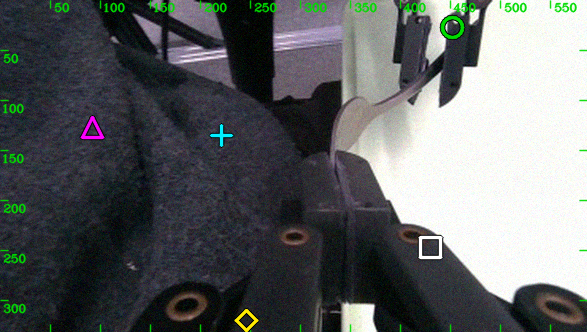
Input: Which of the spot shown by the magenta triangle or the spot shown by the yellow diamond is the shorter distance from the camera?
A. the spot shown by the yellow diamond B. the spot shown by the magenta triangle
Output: A. the spot shown by the yellow diamond
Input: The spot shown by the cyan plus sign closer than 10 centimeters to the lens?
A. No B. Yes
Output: A. No
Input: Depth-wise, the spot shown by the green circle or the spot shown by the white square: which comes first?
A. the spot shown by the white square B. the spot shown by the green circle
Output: A. the spot shown by the white square
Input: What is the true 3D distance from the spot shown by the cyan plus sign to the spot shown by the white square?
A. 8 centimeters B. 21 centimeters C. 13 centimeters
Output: B. 21 centimeters
